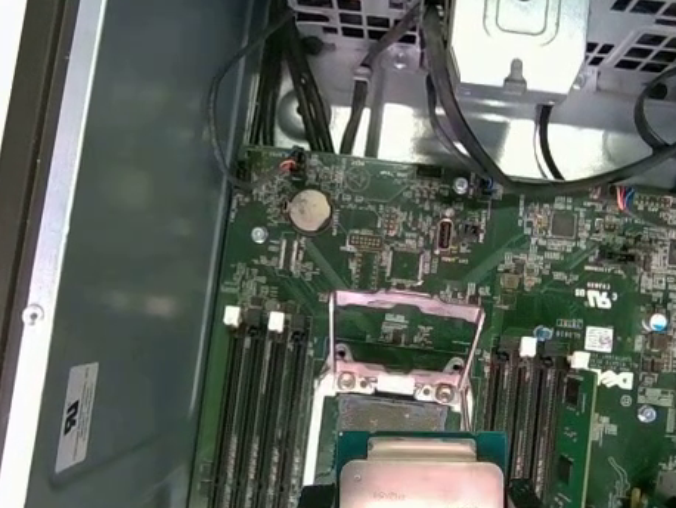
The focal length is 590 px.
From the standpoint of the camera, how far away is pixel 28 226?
141 millimetres

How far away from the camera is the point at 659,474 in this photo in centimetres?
23.9

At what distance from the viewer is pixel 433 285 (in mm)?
279

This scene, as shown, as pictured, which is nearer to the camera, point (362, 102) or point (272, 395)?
point (272, 395)

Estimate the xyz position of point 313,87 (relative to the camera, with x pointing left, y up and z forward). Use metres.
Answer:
(0.012, 0.085, 0.307)

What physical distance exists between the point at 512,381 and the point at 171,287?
6.19 inches

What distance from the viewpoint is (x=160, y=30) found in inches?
7.41

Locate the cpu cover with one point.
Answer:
(406, 303)

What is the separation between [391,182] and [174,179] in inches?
4.25

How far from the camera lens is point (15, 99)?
0.473 ft

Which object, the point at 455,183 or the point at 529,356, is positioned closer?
the point at 529,356

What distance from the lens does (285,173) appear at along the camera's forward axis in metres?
0.292

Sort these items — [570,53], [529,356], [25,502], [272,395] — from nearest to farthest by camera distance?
[25,502], [570,53], [529,356], [272,395]

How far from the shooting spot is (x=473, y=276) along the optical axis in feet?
0.914

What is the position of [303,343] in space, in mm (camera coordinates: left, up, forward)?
(16, -43, 280)

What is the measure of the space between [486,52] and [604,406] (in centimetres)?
17.3

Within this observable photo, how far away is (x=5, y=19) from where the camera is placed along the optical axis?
1.109 ft

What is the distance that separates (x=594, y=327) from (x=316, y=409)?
0.138 metres
